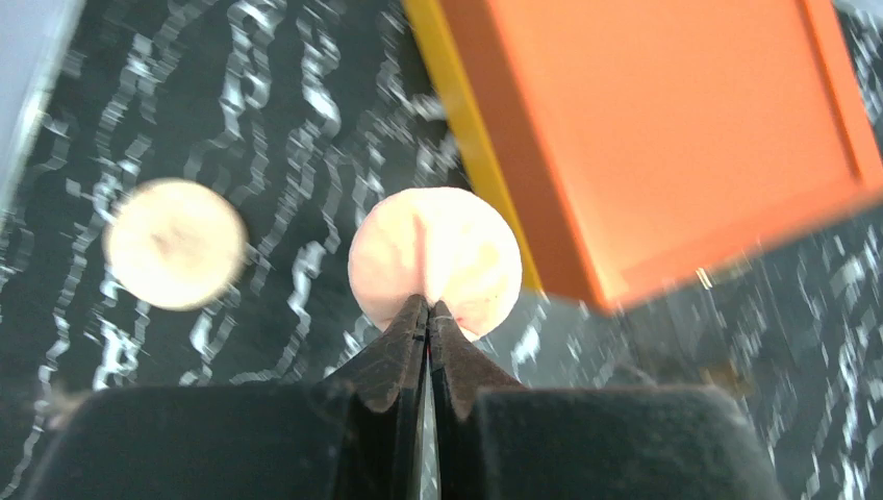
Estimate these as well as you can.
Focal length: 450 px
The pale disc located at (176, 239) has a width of 9 cm.
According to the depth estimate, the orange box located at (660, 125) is 21 cm from the camera.
